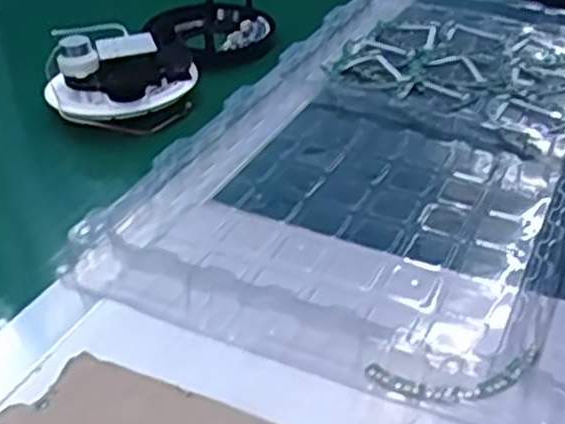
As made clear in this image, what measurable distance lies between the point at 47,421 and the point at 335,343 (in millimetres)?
156

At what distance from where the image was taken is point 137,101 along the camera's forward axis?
2.110ft

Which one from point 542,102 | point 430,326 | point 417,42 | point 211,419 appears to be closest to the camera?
point 211,419

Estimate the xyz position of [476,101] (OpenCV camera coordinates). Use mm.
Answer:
(170, -97, 693)

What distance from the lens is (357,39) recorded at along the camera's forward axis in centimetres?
78.1

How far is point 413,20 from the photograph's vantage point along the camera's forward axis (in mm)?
813

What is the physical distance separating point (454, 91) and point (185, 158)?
0.26 m

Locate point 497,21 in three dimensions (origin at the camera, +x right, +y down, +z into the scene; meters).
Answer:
(0.220, -0.196, 0.805)

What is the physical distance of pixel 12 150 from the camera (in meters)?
1.11

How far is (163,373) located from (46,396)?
0.06 metres

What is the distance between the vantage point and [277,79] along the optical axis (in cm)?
67.8

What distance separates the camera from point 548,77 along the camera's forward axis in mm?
724

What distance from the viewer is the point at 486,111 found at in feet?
2.21

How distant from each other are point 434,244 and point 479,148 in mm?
137

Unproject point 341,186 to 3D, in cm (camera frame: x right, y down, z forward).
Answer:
(4.4, -1.9, 59.7)

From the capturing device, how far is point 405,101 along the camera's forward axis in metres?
0.68

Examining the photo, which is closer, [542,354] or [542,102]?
[542,354]

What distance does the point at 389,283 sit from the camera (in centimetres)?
50.6

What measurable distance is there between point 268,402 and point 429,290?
131 mm

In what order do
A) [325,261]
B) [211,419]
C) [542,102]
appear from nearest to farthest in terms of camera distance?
1. [211,419]
2. [325,261]
3. [542,102]

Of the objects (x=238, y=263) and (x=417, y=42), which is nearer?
(x=238, y=263)

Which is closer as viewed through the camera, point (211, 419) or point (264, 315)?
point (211, 419)

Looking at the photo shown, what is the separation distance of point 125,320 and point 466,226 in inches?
9.26
